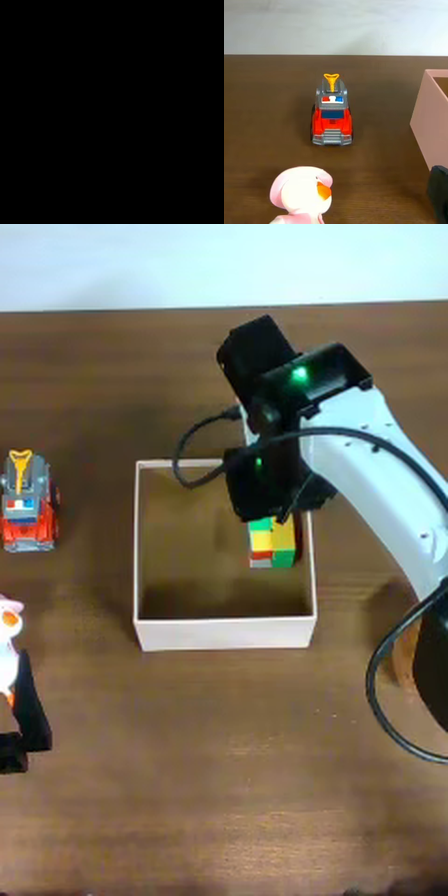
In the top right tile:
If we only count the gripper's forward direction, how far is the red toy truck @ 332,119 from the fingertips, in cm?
21 centimeters
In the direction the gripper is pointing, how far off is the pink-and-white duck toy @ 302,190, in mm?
94 millimeters
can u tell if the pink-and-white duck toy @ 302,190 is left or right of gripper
Left
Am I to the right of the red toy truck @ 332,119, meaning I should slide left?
No
